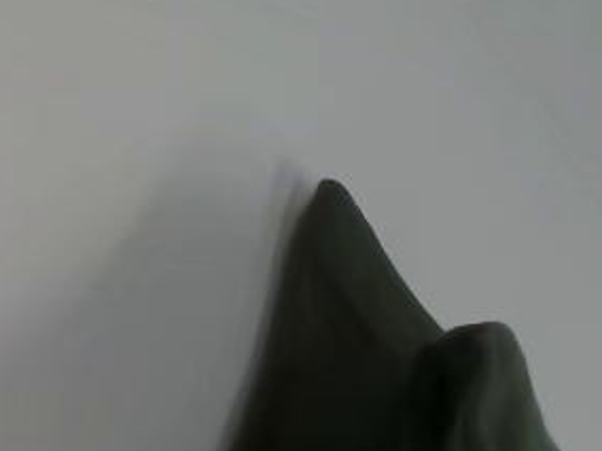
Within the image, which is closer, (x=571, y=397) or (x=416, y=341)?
(x=416, y=341)

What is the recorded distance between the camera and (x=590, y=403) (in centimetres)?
37.4

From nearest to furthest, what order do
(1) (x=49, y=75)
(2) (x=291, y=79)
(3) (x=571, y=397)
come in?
(1) (x=49, y=75) → (2) (x=291, y=79) → (3) (x=571, y=397)

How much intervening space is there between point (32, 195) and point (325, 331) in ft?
0.252

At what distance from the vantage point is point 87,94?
257 mm

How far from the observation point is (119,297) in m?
0.245

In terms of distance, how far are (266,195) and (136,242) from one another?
0.044m

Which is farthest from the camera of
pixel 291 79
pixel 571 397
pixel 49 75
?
pixel 571 397

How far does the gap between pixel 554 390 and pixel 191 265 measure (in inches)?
5.49

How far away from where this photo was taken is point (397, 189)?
33.3cm

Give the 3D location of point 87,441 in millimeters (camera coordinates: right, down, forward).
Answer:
(-38, 39, 229)

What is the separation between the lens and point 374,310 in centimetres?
29.2

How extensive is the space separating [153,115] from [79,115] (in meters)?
0.021

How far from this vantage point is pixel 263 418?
0.265 m

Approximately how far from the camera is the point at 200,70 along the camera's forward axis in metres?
0.287

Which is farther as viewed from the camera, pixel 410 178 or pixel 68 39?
pixel 410 178

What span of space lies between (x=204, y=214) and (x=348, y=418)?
5.2 cm

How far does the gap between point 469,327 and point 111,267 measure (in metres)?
0.104

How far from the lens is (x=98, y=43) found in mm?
265

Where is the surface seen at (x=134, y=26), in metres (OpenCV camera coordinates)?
(-0.035, -0.041, 0.275)

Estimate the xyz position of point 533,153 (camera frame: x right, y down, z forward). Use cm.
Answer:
(7.1, -2.2, 39.7)

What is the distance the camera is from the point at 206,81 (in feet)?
0.945

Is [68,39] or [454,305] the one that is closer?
[68,39]
